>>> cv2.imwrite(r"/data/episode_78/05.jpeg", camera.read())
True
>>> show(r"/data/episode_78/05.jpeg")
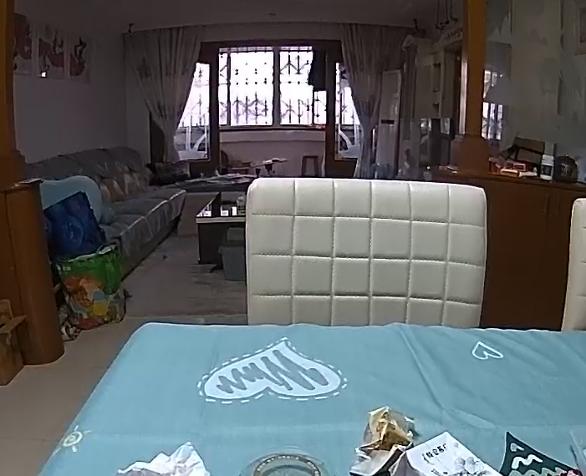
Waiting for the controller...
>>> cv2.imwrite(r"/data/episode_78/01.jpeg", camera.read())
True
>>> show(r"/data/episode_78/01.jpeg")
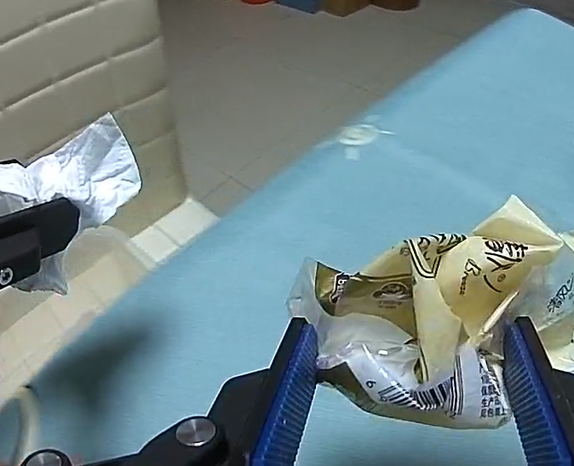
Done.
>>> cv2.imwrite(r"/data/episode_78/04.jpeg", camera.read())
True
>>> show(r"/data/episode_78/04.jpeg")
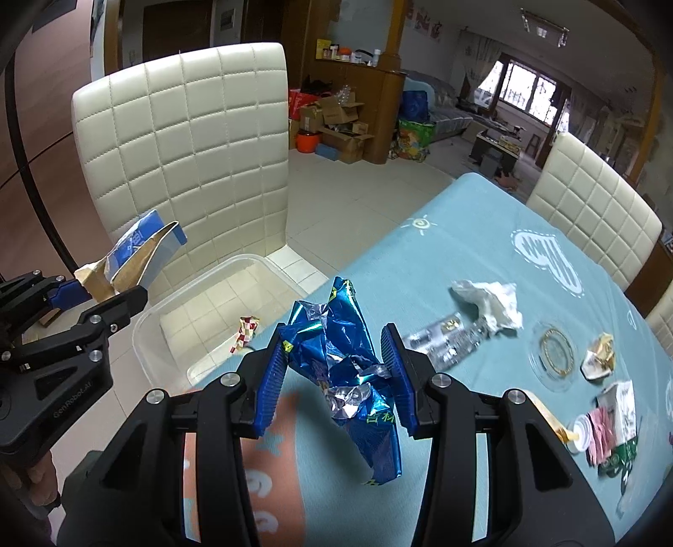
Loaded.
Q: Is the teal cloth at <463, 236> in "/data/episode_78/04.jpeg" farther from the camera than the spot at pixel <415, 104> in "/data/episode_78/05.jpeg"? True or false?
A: false
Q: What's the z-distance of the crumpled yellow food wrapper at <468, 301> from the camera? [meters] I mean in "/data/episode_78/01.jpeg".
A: 0.1
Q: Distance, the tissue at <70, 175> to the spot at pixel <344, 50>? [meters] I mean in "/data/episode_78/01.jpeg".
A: 1.9
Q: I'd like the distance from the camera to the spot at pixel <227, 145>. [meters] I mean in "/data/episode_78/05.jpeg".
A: 5.4
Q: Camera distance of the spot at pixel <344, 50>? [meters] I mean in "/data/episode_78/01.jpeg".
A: 1.9
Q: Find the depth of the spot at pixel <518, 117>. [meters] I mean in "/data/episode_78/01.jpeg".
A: 0.3
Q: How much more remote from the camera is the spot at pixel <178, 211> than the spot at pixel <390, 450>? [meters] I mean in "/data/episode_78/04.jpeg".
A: 0.3
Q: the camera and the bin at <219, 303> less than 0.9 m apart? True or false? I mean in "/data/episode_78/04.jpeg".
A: true
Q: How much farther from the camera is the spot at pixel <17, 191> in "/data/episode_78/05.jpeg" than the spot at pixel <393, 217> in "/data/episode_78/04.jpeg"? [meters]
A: 0.4
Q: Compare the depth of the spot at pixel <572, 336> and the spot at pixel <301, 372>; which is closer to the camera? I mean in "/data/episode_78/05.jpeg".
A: spot at pixel <301, 372>
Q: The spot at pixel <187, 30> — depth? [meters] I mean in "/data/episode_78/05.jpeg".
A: 5.5
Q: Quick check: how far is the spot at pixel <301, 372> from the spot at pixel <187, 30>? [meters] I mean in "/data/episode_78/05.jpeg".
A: 5.7
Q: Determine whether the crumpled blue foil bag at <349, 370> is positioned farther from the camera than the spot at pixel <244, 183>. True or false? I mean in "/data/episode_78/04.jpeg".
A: false
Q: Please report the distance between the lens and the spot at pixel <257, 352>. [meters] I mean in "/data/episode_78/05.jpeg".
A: 0.7
